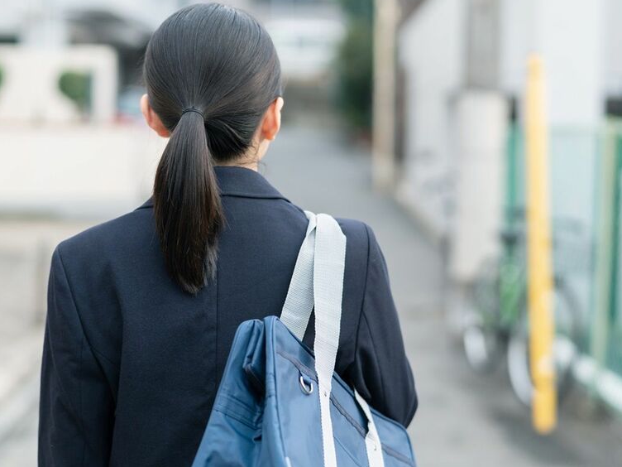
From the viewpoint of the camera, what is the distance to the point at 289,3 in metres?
49.2

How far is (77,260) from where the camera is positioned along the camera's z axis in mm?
1516

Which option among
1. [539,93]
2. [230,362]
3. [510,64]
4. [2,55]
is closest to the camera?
[230,362]

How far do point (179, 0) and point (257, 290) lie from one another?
31.3 m

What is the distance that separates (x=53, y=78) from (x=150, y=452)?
15.8 meters

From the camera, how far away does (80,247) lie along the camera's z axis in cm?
152

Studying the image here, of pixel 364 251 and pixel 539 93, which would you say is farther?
pixel 539 93

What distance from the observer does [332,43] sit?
86.1 ft

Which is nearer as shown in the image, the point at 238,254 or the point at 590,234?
the point at 238,254

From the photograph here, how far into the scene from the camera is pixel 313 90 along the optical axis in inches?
1361

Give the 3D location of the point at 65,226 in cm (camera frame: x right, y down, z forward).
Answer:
(-371, -11, 1492)

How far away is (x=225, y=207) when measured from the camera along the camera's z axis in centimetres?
153

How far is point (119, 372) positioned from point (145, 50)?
53cm

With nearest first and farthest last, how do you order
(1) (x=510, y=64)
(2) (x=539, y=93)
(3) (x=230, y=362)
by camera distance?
(3) (x=230, y=362), (2) (x=539, y=93), (1) (x=510, y=64)

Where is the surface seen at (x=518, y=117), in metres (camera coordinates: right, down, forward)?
(2.03, -1.14, 9.63)

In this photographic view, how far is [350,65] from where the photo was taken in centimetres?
2488

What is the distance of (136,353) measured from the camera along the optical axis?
1497mm

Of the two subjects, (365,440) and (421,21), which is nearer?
(365,440)

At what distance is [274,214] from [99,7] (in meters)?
22.2

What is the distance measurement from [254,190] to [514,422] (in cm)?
451

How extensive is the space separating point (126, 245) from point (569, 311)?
15.8ft

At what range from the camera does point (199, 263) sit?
1.47m

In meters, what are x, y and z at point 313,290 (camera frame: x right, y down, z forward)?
(0.00, 0.08, 1.46)
